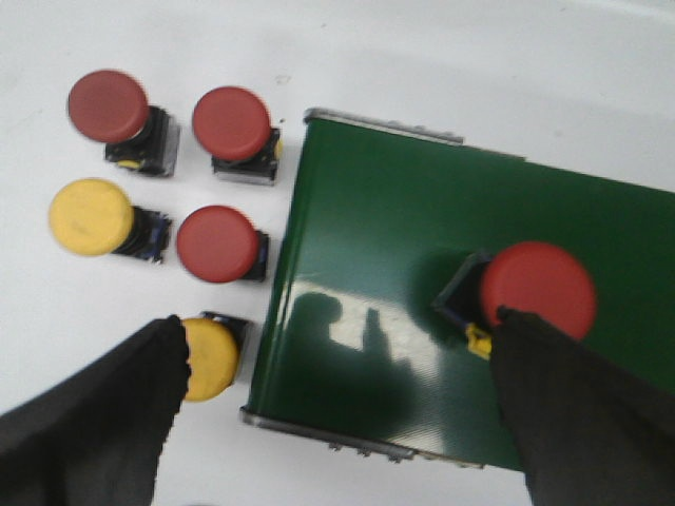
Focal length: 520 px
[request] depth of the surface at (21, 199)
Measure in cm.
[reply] around 31.5 cm
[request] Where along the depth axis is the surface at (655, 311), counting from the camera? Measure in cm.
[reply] around 25.1 cm
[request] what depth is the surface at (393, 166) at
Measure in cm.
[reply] around 25.7 cm
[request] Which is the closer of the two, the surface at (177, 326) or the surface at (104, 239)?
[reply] the surface at (177, 326)
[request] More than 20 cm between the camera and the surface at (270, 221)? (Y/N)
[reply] Y
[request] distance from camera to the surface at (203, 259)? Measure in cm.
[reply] around 24.0 cm
